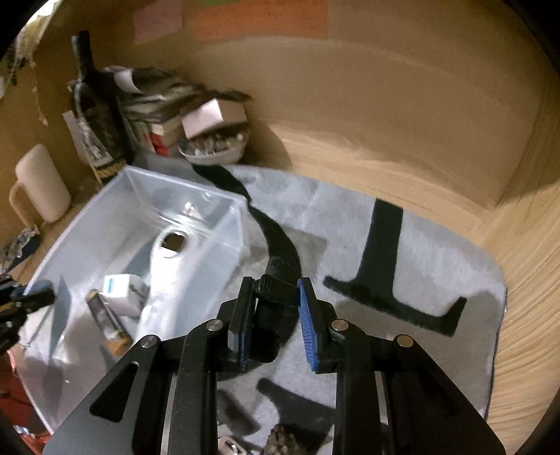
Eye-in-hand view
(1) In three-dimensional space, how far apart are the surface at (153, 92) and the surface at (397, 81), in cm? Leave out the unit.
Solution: 34.9
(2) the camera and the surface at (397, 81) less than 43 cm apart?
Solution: yes
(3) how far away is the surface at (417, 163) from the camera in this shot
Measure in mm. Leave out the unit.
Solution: 246
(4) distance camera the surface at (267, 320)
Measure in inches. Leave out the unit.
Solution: 4.3
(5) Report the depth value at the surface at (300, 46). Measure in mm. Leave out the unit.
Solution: 202
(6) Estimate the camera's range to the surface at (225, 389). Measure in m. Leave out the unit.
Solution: 0.136
